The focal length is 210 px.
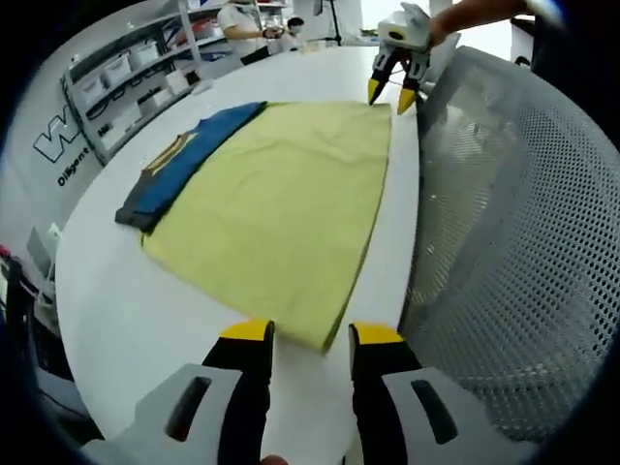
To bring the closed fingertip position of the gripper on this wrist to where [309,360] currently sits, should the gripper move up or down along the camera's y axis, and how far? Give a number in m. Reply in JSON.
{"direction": "down", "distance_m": 0.032}

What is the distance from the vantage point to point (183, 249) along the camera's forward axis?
6.97 inches

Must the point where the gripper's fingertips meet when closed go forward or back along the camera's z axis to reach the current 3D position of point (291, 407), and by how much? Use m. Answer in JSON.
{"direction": "back", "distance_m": 0.029}

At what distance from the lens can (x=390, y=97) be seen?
329mm

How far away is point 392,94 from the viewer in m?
0.34

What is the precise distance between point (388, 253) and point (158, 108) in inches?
99.89

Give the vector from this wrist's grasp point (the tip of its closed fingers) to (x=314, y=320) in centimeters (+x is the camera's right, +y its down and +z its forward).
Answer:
(0.3, 0.8, 0.4)

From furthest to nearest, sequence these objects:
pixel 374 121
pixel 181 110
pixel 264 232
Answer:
pixel 181 110 > pixel 374 121 > pixel 264 232

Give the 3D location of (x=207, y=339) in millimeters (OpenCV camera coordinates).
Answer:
(-81, 82, 126)

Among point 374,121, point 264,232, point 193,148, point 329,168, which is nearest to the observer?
point 264,232

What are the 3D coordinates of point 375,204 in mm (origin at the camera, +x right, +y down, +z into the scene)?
(54, -24, 176)

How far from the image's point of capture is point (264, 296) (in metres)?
0.14

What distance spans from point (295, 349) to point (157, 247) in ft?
0.62

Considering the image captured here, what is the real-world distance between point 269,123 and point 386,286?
0.990ft

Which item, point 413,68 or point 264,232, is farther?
point 413,68

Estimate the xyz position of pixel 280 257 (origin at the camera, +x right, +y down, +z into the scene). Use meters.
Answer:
(-0.026, 0.020, 0.159)

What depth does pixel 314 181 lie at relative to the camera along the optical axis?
0.663 ft

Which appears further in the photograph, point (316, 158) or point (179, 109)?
point (179, 109)

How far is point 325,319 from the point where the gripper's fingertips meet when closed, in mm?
13

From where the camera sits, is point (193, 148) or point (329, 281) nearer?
point (329, 281)

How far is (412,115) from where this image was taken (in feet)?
0.90

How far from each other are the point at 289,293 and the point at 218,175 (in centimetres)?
18.2

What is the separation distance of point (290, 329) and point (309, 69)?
0.80 meters

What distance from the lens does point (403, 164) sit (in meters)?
0.20

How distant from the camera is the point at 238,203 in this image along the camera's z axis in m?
0.20

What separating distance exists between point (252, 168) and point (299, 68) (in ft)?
2.27

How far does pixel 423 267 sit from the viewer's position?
14.0 centimetres
